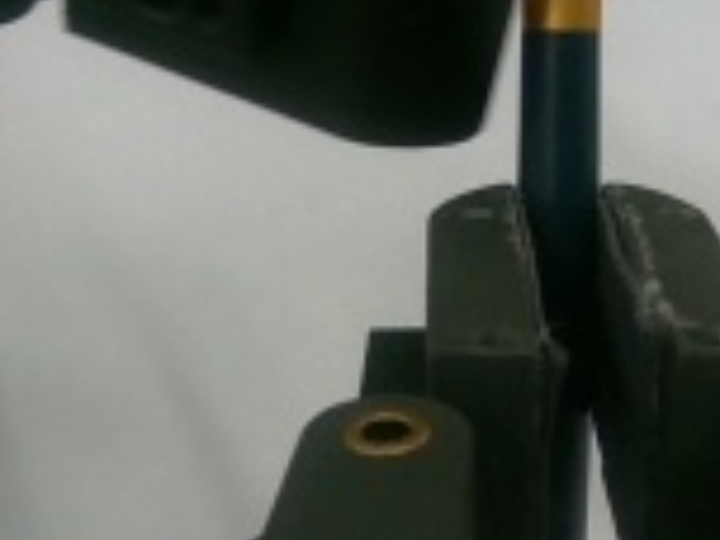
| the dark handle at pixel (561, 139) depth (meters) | 0.088 |
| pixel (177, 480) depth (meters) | 0.252 |
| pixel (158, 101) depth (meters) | 0.372 |
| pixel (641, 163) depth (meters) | 0.307 |
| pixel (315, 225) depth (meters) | 0.312 |
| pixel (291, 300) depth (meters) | 0.290 |
